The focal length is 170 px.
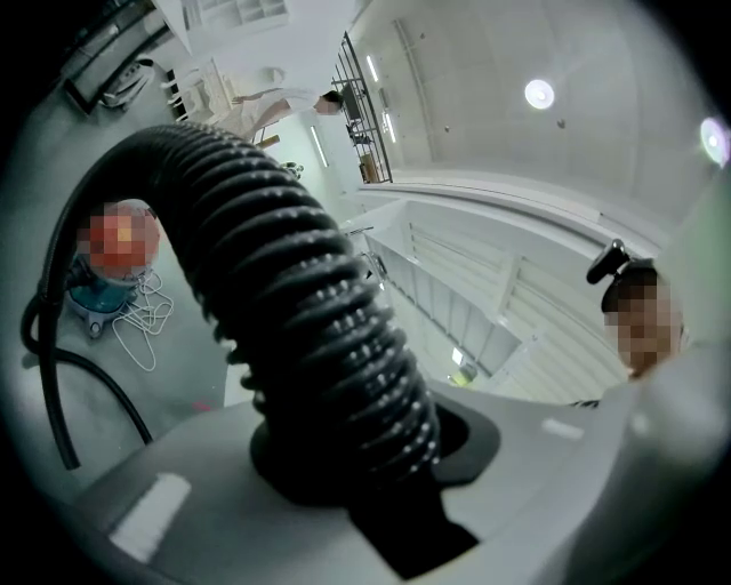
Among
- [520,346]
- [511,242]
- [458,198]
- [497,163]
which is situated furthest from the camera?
[497,163]

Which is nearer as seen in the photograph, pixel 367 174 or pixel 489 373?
pixel 489 373

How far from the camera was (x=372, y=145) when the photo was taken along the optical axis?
4.016m

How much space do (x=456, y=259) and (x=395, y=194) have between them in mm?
1491

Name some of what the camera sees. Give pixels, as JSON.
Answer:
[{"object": "ribbed black vacuum hose", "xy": [286, 286]}]

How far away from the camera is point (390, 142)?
5506 millimetres

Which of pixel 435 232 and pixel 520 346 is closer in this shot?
pixel 520 346

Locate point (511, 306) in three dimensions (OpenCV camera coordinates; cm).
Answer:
(172.2, 18.4, 177.6)

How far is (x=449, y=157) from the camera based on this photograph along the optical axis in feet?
14.106

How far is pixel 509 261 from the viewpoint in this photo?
1383 millimetres

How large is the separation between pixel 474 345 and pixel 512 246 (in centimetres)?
95.4

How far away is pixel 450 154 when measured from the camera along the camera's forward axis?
421.9 cm

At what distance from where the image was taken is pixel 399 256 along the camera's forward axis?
1.535 meters

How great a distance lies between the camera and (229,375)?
930 mm

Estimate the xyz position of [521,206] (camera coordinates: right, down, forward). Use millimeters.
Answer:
(1391, -794, 1195)

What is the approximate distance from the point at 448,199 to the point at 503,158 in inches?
125.95

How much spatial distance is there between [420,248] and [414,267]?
1.924m

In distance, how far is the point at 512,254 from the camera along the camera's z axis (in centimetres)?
132.2
